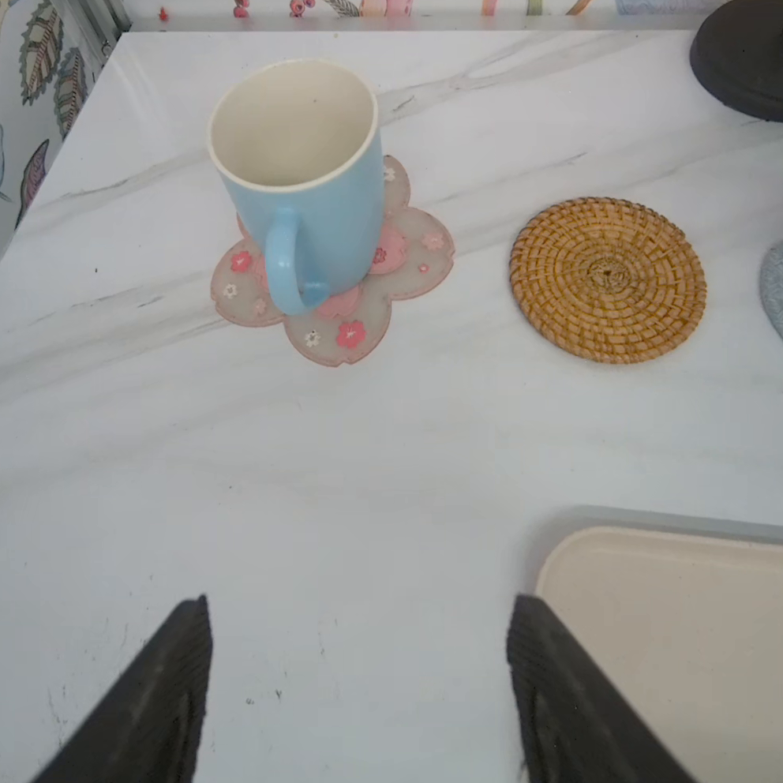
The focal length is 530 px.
lateral move to align with the rattan coaster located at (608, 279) (inches; use signs: + is right): 5.8
offset to the light blue cup, gripper frame (inches; positive means right and up and forward): (-0.8, 1.2, 6.8)
forward distance from fingertips along the gripper's axis to the rattan coaster (inches): 8.9
